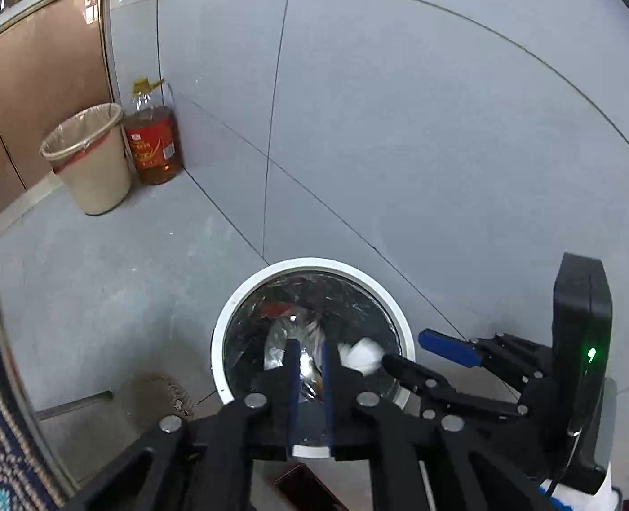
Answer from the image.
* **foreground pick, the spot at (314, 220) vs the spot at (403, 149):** the spot at (403, 149)
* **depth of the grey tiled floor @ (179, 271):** 625mm
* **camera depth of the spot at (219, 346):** 287mm
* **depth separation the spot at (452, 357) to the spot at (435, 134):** 35mm
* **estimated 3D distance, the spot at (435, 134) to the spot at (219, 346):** 315mm
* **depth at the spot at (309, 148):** 361mm
